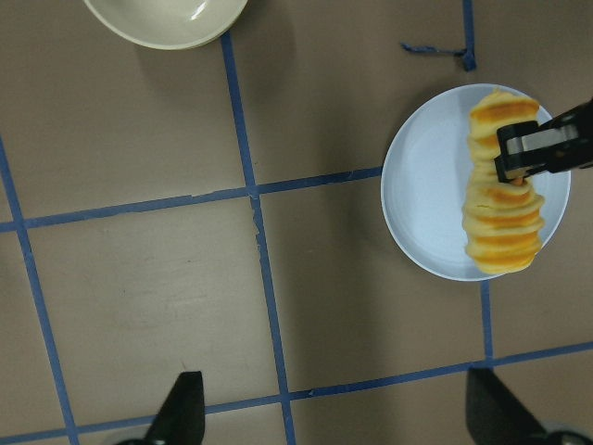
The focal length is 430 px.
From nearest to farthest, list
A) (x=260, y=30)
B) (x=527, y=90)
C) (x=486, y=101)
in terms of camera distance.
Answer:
(x=486, y=101) < (x=260, y=30) < (x=527, y=90)

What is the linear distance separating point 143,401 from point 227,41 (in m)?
0.40

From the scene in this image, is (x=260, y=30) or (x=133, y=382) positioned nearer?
(x=260, y=30)

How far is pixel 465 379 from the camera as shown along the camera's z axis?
1.650 ft

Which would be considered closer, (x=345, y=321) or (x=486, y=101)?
(x=486, y=101)

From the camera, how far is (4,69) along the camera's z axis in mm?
412

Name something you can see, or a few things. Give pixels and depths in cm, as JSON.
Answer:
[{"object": "bread", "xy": [499, 218], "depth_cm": 35.6}, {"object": "plate", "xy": [426, 195], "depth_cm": 45.8}]

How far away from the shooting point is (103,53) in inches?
16.37

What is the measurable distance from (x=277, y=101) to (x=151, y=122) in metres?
0.13

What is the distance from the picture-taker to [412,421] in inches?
19.99

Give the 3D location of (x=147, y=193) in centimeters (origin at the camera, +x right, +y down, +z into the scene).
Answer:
(-15.5, -3.2, 44.2)

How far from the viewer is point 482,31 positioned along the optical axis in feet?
1.43

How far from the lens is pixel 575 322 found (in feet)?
1.64

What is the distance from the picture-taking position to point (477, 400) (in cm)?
13.6

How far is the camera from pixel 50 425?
47.8cm

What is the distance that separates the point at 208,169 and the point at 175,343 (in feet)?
0.64

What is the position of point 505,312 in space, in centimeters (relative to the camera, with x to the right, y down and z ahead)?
(23.6, 10.1, 49.2)

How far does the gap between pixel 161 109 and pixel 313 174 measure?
166 millimetres
